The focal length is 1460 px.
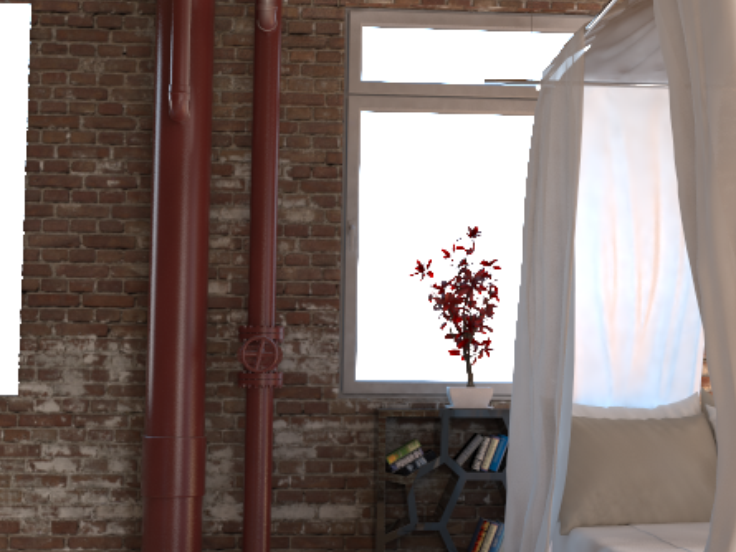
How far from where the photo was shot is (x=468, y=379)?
6386 millimetres

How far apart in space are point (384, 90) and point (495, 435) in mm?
1669

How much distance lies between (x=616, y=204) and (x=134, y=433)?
2449mm

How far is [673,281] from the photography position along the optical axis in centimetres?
537

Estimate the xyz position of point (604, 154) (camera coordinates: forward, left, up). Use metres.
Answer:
(5.41, -0.88, 0.45)

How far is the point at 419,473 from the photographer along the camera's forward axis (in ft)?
20.6

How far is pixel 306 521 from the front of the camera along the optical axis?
653cm

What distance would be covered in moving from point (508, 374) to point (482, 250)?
23.1 inches

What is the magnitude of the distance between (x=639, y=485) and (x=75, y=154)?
9.96 feet

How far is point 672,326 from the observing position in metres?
5.36

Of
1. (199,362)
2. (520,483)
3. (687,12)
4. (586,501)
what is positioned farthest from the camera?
(199,362)

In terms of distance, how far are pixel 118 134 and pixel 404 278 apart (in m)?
1.45

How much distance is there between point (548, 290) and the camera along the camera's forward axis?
16.3 feet

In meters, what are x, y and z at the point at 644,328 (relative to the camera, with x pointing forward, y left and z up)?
(5.34, -1.02, -0.19)

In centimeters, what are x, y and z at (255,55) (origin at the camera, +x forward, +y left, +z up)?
(643, 49, 97)

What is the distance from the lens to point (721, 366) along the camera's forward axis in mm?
3215

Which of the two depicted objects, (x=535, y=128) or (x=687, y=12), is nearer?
(x=687, y=12)

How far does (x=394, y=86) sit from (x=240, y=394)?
1.58 metres

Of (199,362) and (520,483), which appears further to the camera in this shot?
(199,362)

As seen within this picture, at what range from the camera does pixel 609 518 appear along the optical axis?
4.94 metres

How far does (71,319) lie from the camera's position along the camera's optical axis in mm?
6535

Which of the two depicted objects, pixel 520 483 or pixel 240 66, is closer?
pixel 520 483

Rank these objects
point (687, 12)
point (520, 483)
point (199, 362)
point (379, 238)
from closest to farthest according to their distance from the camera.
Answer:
point (687, 12), point (520, 483), point (199, 362), point (379, 238)
